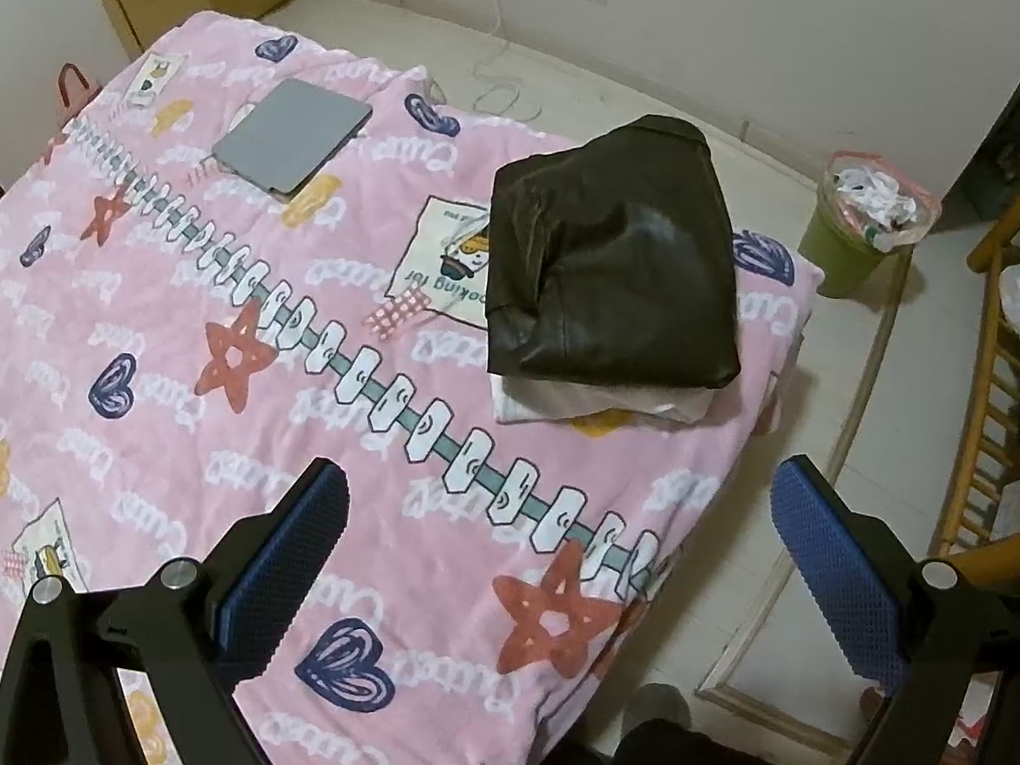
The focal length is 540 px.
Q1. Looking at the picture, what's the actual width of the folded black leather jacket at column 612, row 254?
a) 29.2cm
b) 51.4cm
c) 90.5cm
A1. a

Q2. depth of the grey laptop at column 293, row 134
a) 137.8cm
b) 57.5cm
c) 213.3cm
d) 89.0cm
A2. d

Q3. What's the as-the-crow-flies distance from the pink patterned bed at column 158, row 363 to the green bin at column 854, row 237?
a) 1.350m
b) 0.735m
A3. a

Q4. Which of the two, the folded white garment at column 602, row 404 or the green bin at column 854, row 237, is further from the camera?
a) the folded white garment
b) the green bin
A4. b

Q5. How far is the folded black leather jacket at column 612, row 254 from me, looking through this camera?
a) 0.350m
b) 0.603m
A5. b

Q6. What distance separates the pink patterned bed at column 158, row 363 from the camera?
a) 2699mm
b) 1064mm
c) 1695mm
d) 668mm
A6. d

